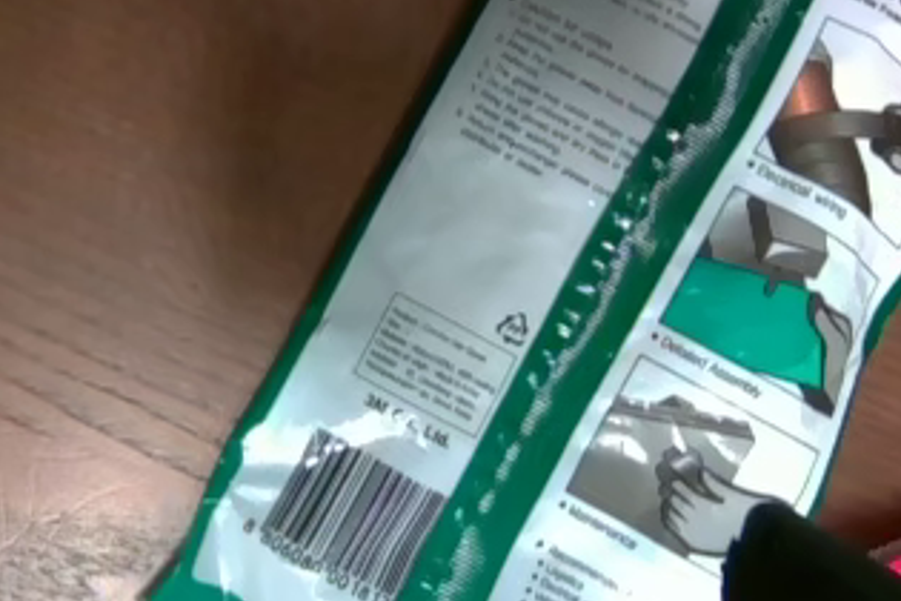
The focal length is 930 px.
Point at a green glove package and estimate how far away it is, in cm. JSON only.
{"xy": [662, 204], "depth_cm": 22.9}
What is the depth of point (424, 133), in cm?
23.3
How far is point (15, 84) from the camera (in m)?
0.24
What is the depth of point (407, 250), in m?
0.23
